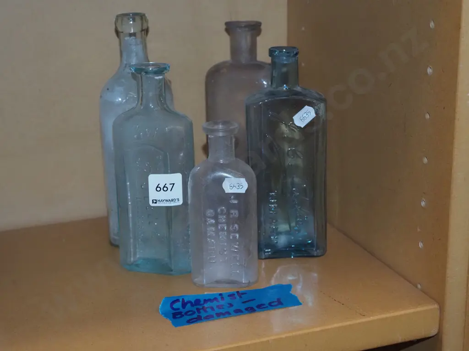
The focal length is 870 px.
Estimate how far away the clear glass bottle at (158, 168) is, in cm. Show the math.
Edges: (153, 62), (153, 272)
True size ≈ 16.4 cm
Size in the image = 272 - 62 = 210 px
Distance = focal length · true size / size in the image = 870 · 16.4 / 210 = 67.9 cm
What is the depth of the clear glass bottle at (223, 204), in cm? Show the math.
Edges: (221, 120), (224, 287)
True size ≈ 12.4 cm
Size in the image = √((224 - 221)² + (287 - 120)²) = 167 px
Distance = focal length · true size / size in the image = 870 · 12.4 / 167 = 64.6 cm
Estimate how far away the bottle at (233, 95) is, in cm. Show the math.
Edges: (227, 21), (246, 161)
True size ≈ 12.5 cm
Size in the image = √((246 - 227)² + (161 - 21)²) = 141 px
Distance = focal length · true size / size in the image = 870 · 12.5 / 141 = 77.1 cm
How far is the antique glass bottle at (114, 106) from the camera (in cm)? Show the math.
Edges: (117, 14), (117, 245)
True size ≈ 19.6 cm
Size in the image = 245 - 14 = 231 px
Distance = focal length · true size / size in the image = 870 · 19.6 / 231 = 73.8 cm
